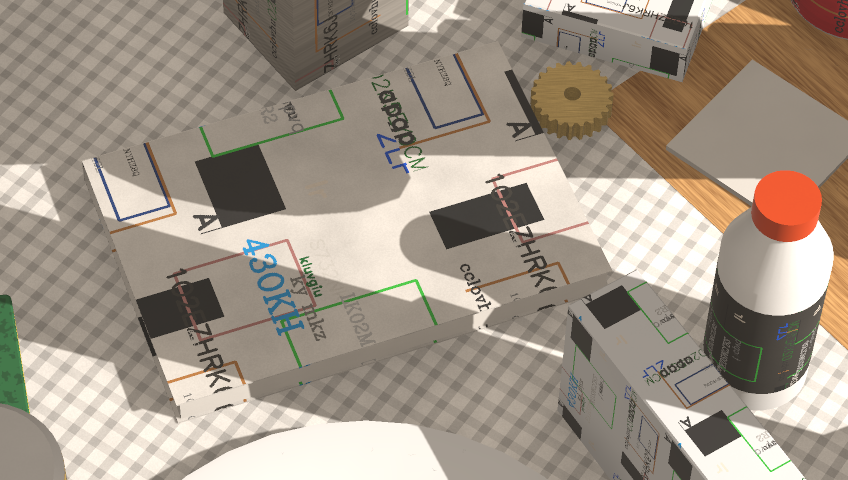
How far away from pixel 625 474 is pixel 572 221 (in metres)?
0.147

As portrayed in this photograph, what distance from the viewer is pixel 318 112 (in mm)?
1482

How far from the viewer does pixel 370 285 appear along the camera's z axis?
1423 millimetres

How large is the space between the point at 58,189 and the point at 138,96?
0.069 meters

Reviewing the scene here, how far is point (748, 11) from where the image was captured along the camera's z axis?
5.068 ft

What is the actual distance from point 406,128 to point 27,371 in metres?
0.226

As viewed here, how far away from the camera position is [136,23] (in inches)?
60.38

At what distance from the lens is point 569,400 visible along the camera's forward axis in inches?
54.42

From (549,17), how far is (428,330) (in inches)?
7.67

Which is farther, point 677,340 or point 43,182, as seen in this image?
point 43,182

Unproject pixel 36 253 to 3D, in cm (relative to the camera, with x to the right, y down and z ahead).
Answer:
(-19.1, 0.7, 145.0)

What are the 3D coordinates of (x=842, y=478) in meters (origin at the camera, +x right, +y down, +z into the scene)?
(0.197, 0.112, 1.385)

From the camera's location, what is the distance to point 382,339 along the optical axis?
4.610ft

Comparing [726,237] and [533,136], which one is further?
[533,136]

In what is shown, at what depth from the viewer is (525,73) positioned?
4.984 feet

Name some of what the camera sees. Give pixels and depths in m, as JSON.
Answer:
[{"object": "tile", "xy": [762, 134], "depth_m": 1.495}, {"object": "book", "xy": [342, 229], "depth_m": 1.441}]

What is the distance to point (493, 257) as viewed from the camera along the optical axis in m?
1.433

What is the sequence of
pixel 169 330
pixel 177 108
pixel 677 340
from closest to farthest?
pixel 677 340 → pixel 169 330 → pixel 177 108
